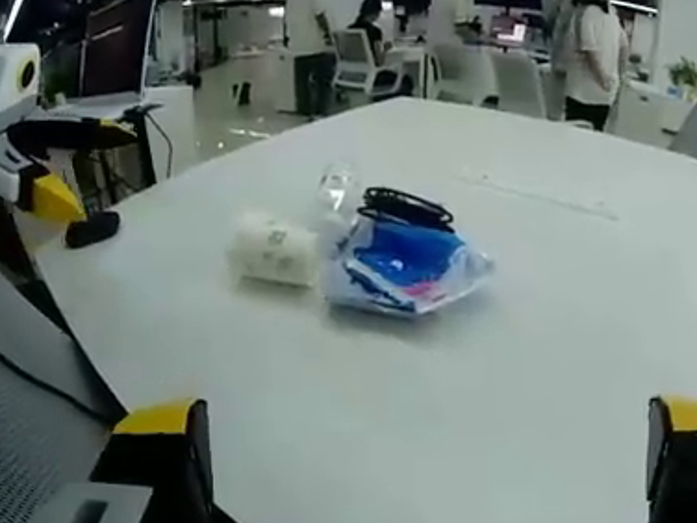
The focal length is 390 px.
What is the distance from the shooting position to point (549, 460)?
0.211 metres

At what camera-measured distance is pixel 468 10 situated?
251.2cm

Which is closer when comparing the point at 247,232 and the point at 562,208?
the point at 247,232

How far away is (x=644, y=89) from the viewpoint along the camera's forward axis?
2.119 meters

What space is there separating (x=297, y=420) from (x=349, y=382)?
0.167 ft

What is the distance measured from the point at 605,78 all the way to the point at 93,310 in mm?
2558

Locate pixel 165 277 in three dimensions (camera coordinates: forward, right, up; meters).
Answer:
(0.423, -0.215, -0.021)

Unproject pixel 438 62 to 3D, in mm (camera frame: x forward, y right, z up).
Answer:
(2744, 659, 1573)

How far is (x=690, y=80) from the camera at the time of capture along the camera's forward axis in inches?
80.61

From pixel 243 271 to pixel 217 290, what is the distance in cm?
3.7

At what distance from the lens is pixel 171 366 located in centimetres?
31.2

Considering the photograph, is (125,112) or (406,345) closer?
(406,345)

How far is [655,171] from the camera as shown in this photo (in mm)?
637

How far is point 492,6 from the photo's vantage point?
263.8 centimetres

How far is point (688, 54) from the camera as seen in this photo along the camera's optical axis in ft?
10.065

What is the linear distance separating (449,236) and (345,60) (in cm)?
316.5

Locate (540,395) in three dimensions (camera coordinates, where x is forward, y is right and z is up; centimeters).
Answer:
(25.8, 14.0, -10.5)

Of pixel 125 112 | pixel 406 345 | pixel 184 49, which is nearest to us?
pixel 406 345

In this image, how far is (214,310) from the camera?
0.372 metres

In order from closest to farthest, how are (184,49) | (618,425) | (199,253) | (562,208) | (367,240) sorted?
1. (618,425)
2. (367,240)
3. (199,253)
4. (562,208)
5. (184,49)

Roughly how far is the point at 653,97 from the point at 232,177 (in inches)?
119.22

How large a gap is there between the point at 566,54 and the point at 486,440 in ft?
8.361

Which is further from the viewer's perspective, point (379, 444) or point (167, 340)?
point (167, 340)
